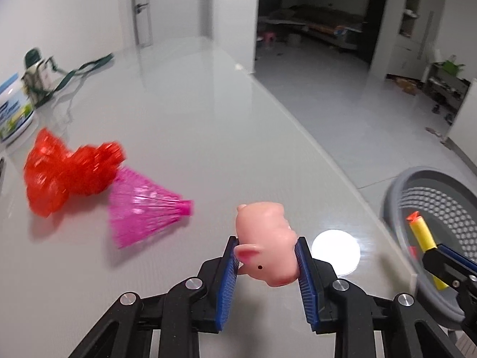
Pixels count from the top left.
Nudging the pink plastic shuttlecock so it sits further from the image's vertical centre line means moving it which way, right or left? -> left
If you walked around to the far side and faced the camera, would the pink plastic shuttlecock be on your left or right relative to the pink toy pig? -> right
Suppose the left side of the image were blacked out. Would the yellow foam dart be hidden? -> no
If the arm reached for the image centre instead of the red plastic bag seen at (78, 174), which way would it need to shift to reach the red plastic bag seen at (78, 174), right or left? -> left
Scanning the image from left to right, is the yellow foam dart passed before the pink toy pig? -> no
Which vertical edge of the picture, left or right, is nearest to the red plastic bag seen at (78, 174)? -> left
